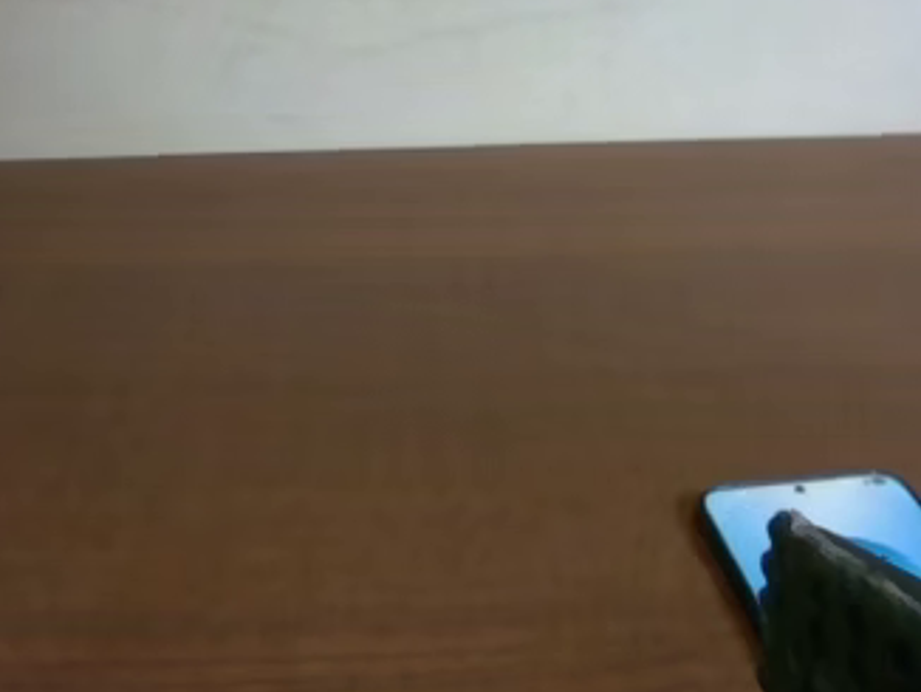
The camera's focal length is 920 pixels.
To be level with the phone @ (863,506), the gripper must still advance 18 centimetres.
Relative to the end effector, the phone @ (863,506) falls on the right.
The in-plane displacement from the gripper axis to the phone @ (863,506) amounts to 18 centimetres to the right and 15 centimetres down.
